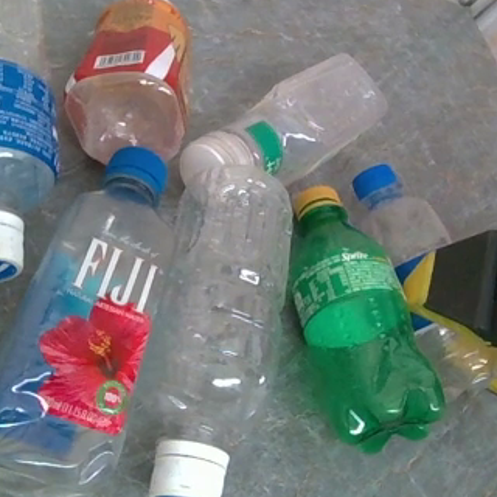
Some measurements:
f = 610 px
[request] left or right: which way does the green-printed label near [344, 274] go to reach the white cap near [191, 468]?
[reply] Left
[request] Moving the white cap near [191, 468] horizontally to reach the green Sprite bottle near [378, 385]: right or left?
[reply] Right
